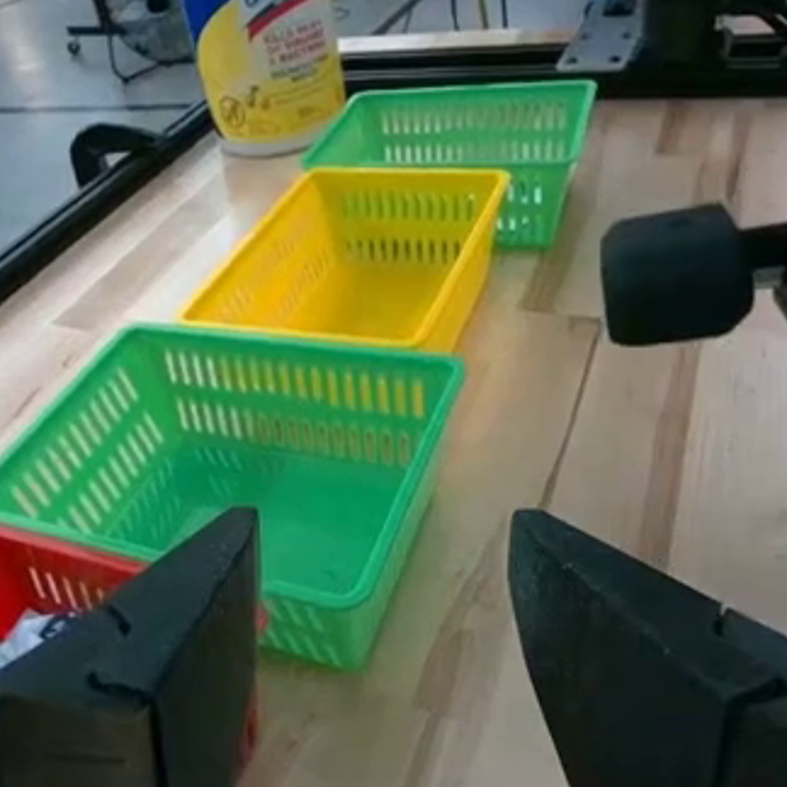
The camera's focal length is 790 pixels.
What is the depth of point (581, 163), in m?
0.505
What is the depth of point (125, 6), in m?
3.879
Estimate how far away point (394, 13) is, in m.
3.541
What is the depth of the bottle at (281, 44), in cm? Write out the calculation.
True size ≈ 10.1 cm
Edge pixels: (197, 63), (333, 33)
Apparent size = √((333 − 197)² + (63 − 33)²) = 139 px
Depth = focal length × true size ÷ apparent size = 790 × 10.1 ÷ 139 = 57.4 cm
